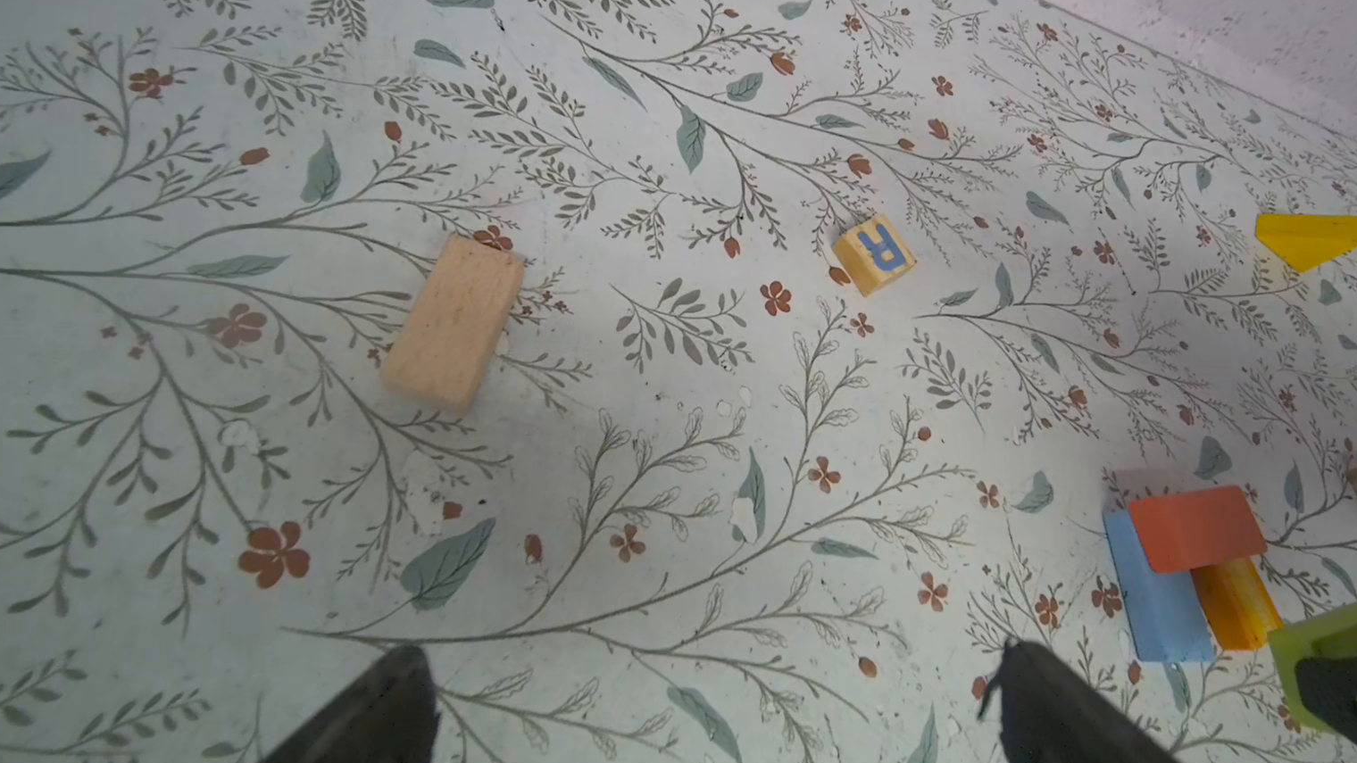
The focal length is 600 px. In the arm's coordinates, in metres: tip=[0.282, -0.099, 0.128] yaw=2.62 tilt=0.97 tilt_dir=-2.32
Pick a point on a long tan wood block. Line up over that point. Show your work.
Long tan wood block: pixel (453, 326)
Spot straight below the gripper: (601, 673)
Offset right in the image ≈ -0.063 m
Offset up in the image ≈ 0.106 m
Image right, in the arm's axes = (cos(yaw), sin(yaw)) = (cos(2.62), sin(2.62)) = (-0.867, 0.498)
Image up, in the arm's axes = (-sin(yaw), cos(yaw)) = (-0.498, -0.867)
Move = offset right * image right + offset up * image up = -0.063 * (-0.867, 0.498) + 0.106 * (-0.498, -0.867) = (0.002, -0.123) m
Target = tip + move = (0.282, -0.099) + (0.002, -0.123) = (0.284, -0.222) m
Distance to move = sqrt(0.002^2 + (-0.123)^2) = 0.123 m
Lined up before the move (within 0.02 m)? 0.123 >= 0.02, so no
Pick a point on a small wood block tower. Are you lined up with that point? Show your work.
Small wood block tower: pixel (1193, 546)
Spot straight below the gripper: (601, 673)
Offset right in the image ≈ 0.249 m
Offset up in the image ≈ 0.042 m
Image right, in the arm's axes = (cos(yaw), sin(yaw)) = (cos(2.62), sin(2.62)) = (-0.867, 0.498)
Image up, in the arm's axes = (-sin(yaw), cos(yaw)) = (-0.498, -0.867)
Move = offset right * image right + offset up * image up = 0.249 * (-0.867, 0.498) + 0.042 * (-0.498, -0.867) = (-0.237, 0.088) m
Target = tip + move = (0.282, -0.099) + (-0.237, 0.088) = (0.045, -0.011) m
Distance to move = sqrt((-0.237)^2 + 0.088^2) = 0.253 m
Lined up (within 0.02 m)? 0.253 >= 0.02, so no
